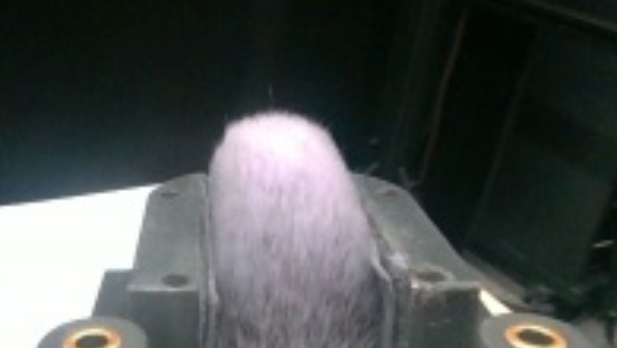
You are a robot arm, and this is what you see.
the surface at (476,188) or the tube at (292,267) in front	tube at (292,267)
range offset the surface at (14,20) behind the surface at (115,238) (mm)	550
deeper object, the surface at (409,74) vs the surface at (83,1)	surface at (409,74)
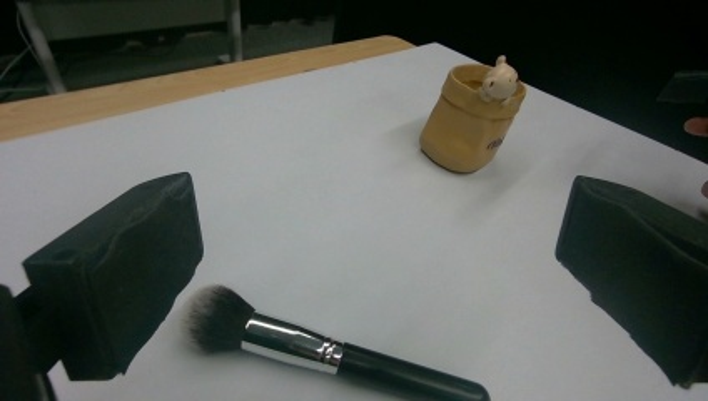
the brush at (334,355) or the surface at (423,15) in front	brush at (334,355)
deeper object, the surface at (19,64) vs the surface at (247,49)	surface at (247,49)
